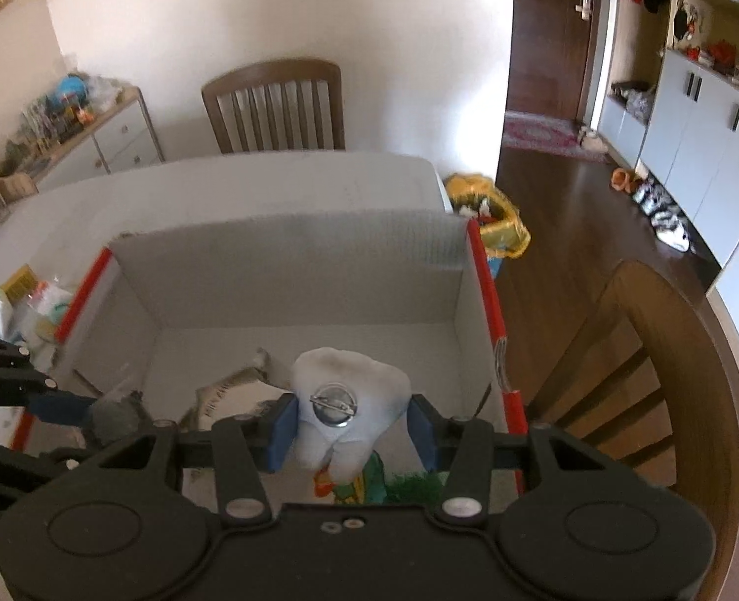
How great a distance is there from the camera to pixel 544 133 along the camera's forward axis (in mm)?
2085

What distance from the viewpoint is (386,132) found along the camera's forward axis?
1095 mm

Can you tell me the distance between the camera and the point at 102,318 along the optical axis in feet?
0.701

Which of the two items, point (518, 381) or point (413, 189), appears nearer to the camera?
point (413, 189)

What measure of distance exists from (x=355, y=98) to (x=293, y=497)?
1.096 metres

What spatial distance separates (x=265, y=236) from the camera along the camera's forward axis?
0.749ft

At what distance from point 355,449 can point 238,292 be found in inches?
6.90

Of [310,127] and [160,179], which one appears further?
[310,127]

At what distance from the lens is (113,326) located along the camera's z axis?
0.739 ft

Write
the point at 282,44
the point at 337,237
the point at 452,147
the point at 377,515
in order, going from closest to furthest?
the point at 377,515 < the point at 337,237 < the point at 282,44 < the point at 452,147

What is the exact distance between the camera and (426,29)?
82.3 cm

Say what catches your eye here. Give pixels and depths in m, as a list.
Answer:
- wooden chair [274, 110]: 0.999 m
- pale dining table [244, 187]: 0.443 m
- white tooth-shaped plush [350, 399]: 0.124 m

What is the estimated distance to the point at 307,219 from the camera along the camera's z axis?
219mm

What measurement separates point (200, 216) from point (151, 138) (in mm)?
1016

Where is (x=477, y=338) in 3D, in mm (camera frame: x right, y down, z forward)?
(60, 20, 197)

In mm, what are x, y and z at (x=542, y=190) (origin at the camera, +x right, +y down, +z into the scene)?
(889, -569, 1687)

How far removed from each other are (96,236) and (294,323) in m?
0.372

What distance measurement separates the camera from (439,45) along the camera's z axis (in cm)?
85.7
